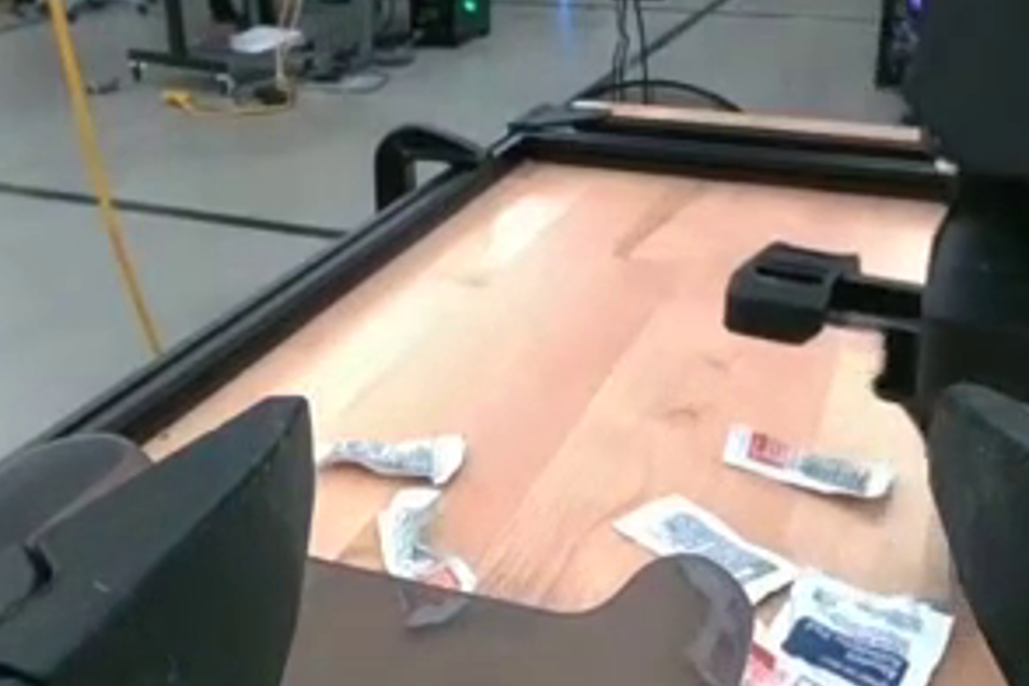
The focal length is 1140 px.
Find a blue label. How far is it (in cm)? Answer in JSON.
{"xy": [845, 656], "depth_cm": 33.3}
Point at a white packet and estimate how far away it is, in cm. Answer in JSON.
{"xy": [677, 530], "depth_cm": 39.6}
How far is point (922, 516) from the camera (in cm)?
40.3
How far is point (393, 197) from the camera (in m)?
0.774
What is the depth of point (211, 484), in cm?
8.4
